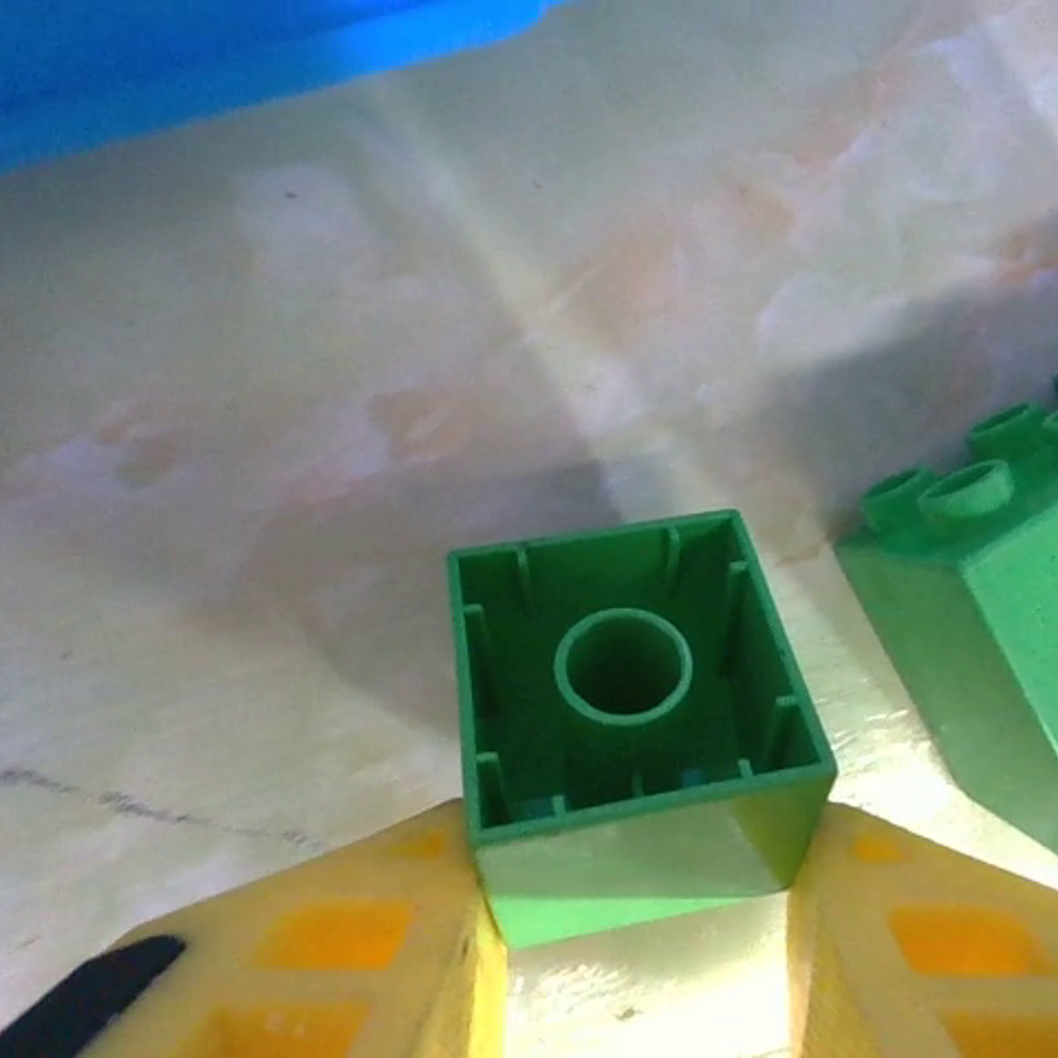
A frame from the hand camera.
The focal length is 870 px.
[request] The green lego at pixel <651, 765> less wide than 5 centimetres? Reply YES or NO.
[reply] YES.
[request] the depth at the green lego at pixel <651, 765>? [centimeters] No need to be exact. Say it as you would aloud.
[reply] Nine centimetres.
